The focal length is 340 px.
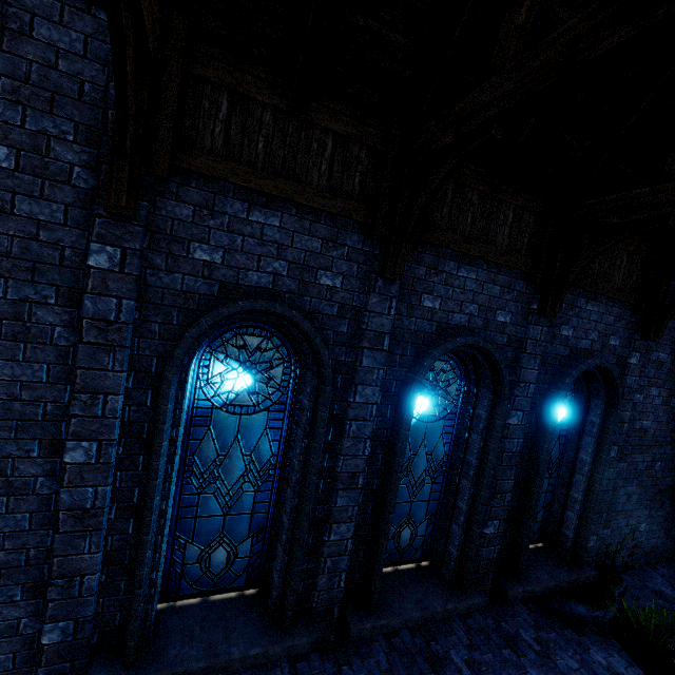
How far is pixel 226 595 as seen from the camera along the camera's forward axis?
4598 mm

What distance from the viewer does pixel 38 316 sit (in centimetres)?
315

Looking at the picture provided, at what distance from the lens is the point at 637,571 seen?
7.95m

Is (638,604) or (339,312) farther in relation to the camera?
(638,604)

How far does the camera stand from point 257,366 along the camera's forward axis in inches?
172

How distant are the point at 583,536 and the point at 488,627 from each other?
8.78 feet

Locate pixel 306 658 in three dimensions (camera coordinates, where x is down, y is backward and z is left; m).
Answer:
(4.42, -4.64, 0.43)

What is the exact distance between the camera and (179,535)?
14.0 feet

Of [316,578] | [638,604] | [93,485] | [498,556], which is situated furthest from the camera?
[638,604]

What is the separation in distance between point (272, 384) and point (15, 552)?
9.79 feet

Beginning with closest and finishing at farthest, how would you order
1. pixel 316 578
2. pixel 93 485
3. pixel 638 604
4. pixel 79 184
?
pixel 79 184 < pixel 93 485 < pixel 316 578 < pixel 638 604

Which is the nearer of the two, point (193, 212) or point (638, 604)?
point (193, 212)

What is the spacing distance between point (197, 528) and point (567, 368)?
6.36m

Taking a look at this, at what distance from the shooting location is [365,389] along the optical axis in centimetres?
450

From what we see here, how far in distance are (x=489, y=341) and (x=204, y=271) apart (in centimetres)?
426

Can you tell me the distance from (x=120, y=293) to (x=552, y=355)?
648 centimetres

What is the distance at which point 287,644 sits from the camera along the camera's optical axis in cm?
420

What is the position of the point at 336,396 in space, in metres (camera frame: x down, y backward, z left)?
(0.77, -4.43, 0.01)

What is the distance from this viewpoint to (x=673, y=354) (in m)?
7.41

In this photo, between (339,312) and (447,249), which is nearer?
(339,312)

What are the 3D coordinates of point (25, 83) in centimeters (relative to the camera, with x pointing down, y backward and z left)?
(-219, -291, 269)

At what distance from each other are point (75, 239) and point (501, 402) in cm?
577

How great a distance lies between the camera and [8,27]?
2830mm
